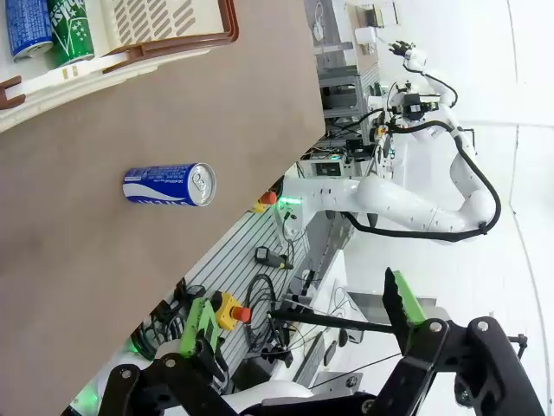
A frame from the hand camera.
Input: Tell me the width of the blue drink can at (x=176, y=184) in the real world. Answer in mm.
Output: 46 mm
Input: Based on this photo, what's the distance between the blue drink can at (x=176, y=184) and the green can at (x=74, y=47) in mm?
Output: 206 mm
